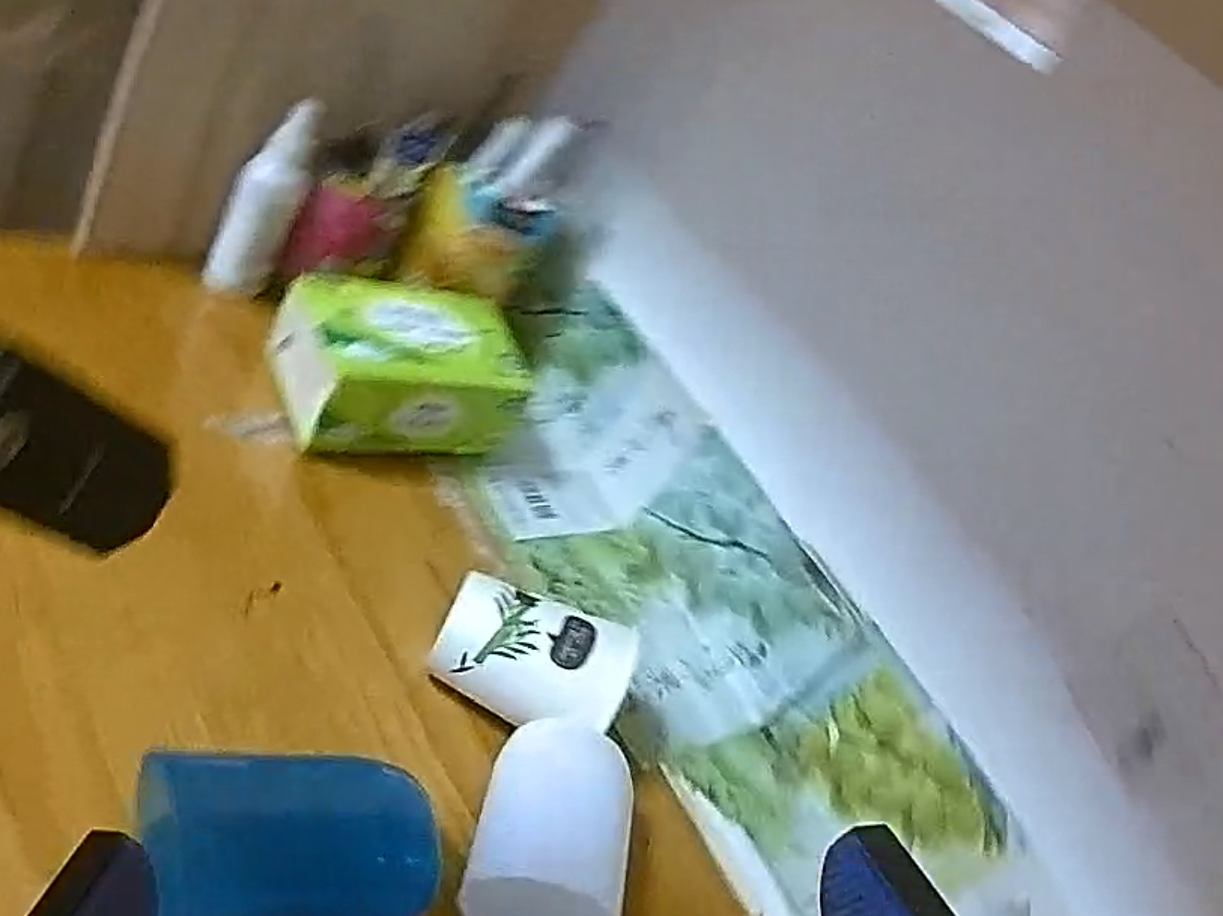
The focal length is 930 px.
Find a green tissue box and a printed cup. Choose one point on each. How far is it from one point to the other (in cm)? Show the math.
Green tissue box: pixel (382, 366), depth ≈ 47.0 cm
Printed cup: pixel (516, 652), depth ≈ 40.4 cm
Offset across the image ≈ 15.7 cm
Depth offset = 47.0 − 40.4 = 6.6 cm
Distance = √(offset across the image² + depth offset²) = √(15.7² + 6.6²) = 17.0 cm
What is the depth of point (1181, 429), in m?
0.33
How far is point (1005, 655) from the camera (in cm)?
41.5
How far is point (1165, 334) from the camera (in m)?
0.33
